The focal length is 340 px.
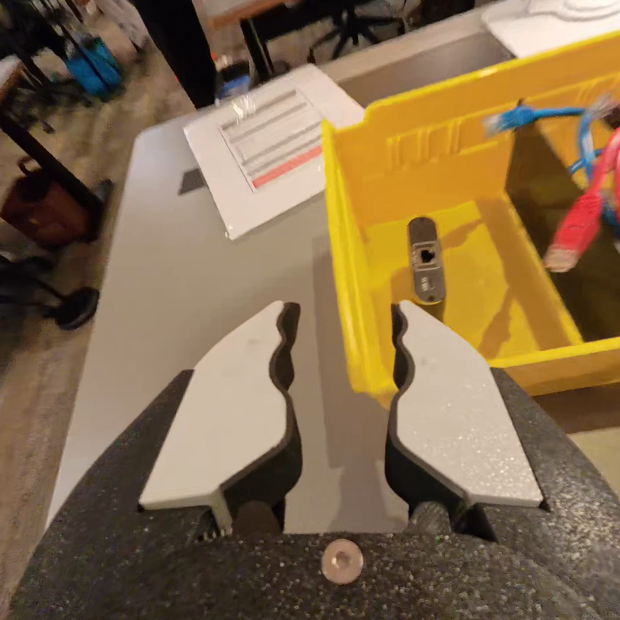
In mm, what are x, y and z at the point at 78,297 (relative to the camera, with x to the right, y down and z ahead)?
(-1120, -53, 1801)

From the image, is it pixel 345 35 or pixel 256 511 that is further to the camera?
pixel 345 35

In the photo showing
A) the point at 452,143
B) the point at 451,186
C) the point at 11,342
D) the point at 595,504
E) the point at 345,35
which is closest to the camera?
the point at 595,504

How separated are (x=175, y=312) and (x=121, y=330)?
0.196ft

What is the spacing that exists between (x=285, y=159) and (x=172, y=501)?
0.431 meters

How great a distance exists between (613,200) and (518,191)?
4.42 inches

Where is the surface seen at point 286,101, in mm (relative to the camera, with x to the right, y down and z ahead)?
(-29, -294, 506)

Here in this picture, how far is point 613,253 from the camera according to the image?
0.557 feet

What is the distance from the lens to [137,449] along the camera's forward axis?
0.073m

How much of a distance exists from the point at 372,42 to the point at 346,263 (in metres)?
2.680

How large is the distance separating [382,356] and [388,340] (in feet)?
0.046

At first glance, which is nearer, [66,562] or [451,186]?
[66,562]

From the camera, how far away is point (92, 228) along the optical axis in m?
2.213

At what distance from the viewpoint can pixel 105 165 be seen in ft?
8.619

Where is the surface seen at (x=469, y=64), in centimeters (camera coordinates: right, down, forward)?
(20.2, -30.5, 42.4)

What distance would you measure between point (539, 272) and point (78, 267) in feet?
7.691

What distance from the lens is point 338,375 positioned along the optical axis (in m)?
0.259

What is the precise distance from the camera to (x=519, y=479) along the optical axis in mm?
59

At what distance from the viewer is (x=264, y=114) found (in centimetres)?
50.5

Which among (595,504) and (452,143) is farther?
(452,143)

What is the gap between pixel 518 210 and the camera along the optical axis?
0.274 meters

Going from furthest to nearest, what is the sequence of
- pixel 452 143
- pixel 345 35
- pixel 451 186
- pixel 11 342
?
pixel 345 35
pixel 11 342
pixel 451 186
pixel 452 143

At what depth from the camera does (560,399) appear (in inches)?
7.86
